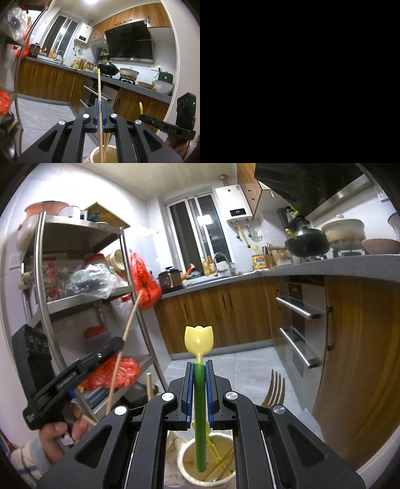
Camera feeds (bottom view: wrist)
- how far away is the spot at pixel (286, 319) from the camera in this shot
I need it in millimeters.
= 889
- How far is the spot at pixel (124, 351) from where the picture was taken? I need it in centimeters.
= 110.9
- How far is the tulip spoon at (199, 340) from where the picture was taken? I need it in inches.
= 5.3
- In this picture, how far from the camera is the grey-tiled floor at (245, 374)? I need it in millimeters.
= 1242
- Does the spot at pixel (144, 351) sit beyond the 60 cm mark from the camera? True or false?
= true
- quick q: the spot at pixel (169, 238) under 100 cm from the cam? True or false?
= false
